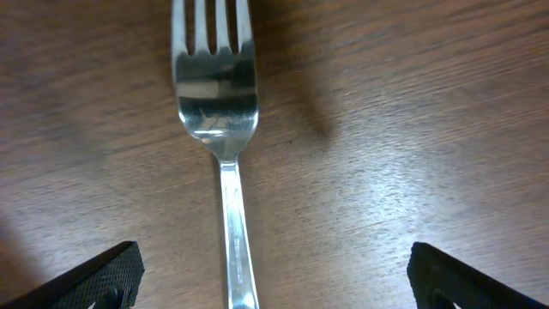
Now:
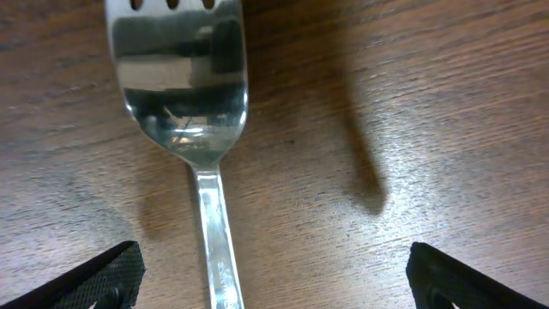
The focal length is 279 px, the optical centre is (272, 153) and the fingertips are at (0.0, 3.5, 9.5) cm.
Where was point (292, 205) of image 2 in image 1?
[292, 192]
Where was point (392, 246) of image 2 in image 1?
[374, 229]
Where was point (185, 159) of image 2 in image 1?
[214, 152]
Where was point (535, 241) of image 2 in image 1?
[495, 227]
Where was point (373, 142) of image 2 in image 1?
[351, 142]
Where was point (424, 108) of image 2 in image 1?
[387, 116]
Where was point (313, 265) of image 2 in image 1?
[310, 245]
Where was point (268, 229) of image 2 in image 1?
[273, 213]
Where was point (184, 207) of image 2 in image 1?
[210, 193]
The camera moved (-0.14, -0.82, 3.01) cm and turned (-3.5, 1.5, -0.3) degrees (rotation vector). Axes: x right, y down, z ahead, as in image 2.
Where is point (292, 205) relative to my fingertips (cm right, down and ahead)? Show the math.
In image 1: (292, 192)
Lens distortion: small
With the camera's turn undone = (292, 192) rotated by (3.5, -1.5, 0.3) degrees = (284, 175)
Shift in y = 175 - 205 = -30 px
Pixels from centre = 175 - 153 = 22 px
Depth = (focal length * move down - pixels from centre * move ahead) / shift = (279 * (-0.82) - 22 * 3.01) / (-30) = (-228.78 - 66.22) / (-30) = -295 / (-30) = 9.8 cm
Right of the camera = (x - centre x) * depth / focal length = (292 - 272) * 9.8 / 279 = 0.7 cm
Down from the camera = (y - centre y) * depth / focal length = (205 - 153) * 9.8 / 279 = 1.8 cm
From the fingertips = (right, down, depth) - fingertips = (0.7, 1.8, 9.8) - (0.0, 3.5, 9.5) = (0.7, -1.7, 0.3) cm
Between the fingers? maybe
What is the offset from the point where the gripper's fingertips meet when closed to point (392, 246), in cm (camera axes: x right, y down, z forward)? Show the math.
In image 1: (374, 229)
Lens distortion: small
With the camera's turn undone = (374, 229) rotated by (3.5, -1.5, 0.3) degrees = (364, 211)
Shift in y = 211 - 246 = -35 px
Pixels from centre = 211 - 153 = 58 px
Depth = (focal length * move down - pixels from centre * move ahead) / shift = (279 * (-0.82) - 58 * 3.01) / (-35) = (-228.78 - 174.58) / (-35) = -403.36 / (-35) = 11.5 cm
Right of the camera = (x - centre x) * depth / focal length = (392 - 272) * 11.5 / 279 = 4.9 cm
Down from the camera = (y - centre y) * depth / focal length = (246 - 153) * 11.5 / 279 = 3.8 cm
From the fingertips = (right, down, depth) - fingertips = (4.9, 3.8, 11.5) - (0.0, 3.5, 9.5) = (4.9, 0.3, 2.0) cm
Between the fingers? no
